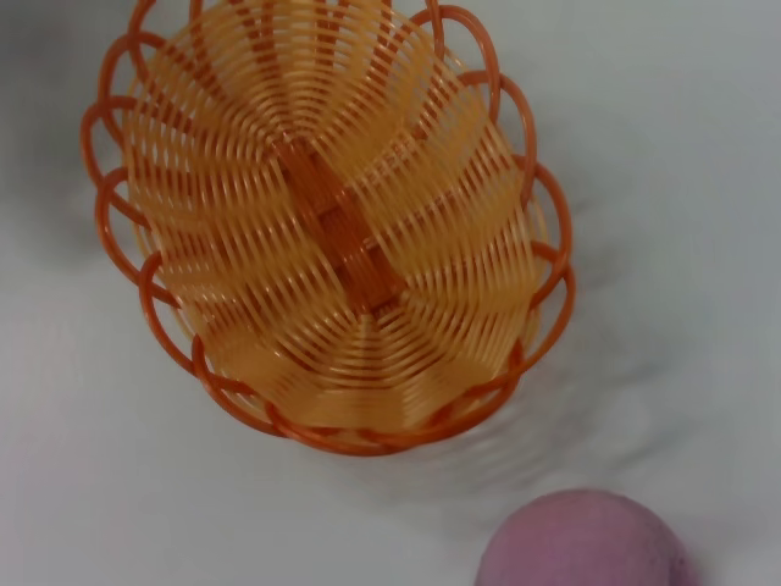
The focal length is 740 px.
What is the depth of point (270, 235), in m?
0.25
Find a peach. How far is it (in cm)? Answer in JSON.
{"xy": [586, 542], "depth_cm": 18.3}
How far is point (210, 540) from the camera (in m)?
0.21
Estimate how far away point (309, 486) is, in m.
0.22
